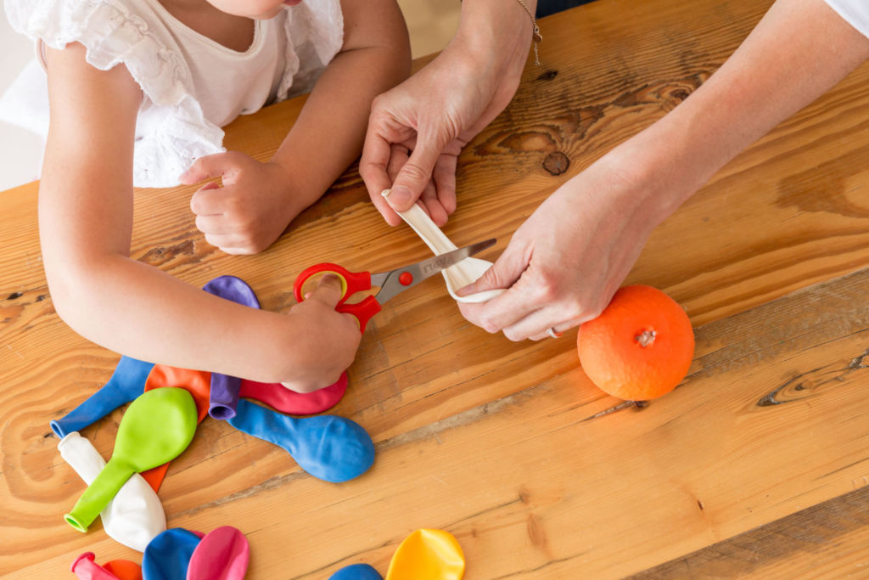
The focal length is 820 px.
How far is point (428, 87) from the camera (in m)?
0.596
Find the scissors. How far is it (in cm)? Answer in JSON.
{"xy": [384, 280], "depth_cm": 54.1}
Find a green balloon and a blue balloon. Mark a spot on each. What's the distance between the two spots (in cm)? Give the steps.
Green balloon: pixel (140, 446), depth ≈ 51.7 cm
Blue balloon: pixel (312, 441), depth ≈ 50.9 cm
Gap in the image plane ≈ 11.0 cm
Depth gap = 51.7 - 50.9 = 0.8 cm
Straight-line distance = √(gap in the image plane² + depth gap²) = √(11.0² + 0.8²) = 11.0 cm
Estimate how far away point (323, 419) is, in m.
0.517
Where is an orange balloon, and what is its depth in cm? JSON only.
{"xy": [192, 387], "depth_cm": 53.6}
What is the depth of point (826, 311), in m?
0.529
